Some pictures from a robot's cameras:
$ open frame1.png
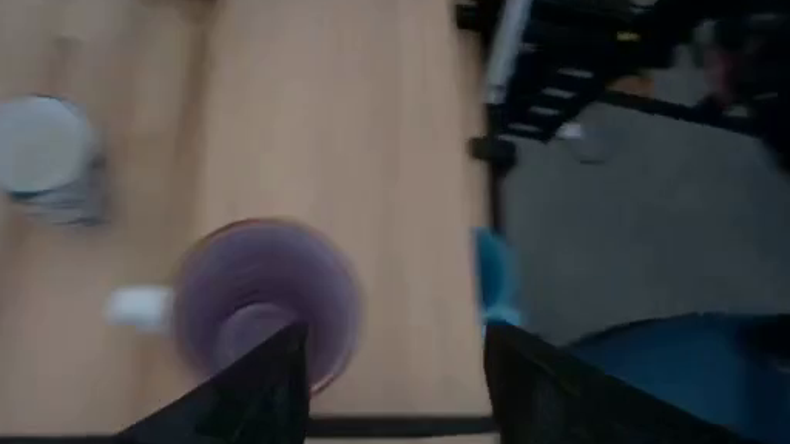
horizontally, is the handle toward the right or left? Left.
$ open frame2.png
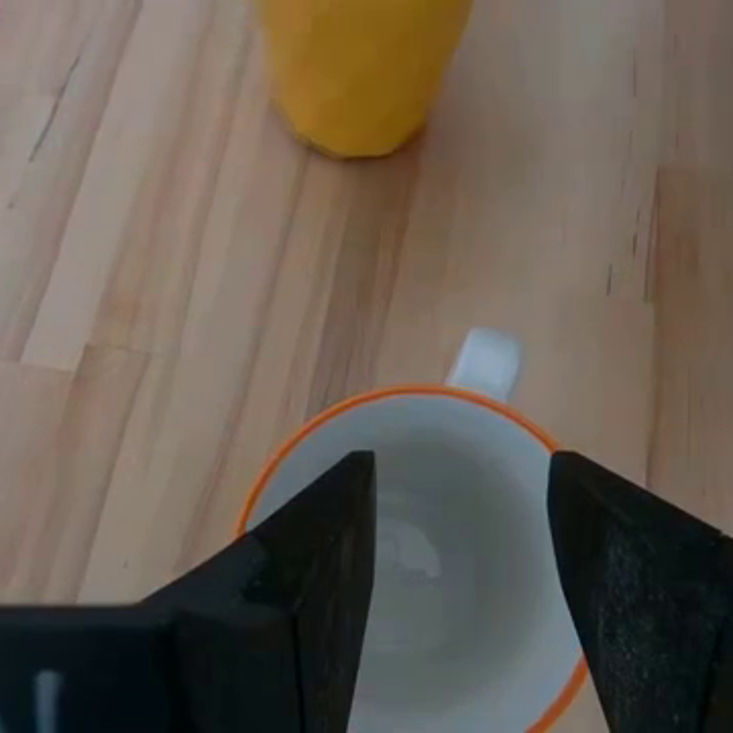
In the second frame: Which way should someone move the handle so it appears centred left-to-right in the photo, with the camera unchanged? Left.
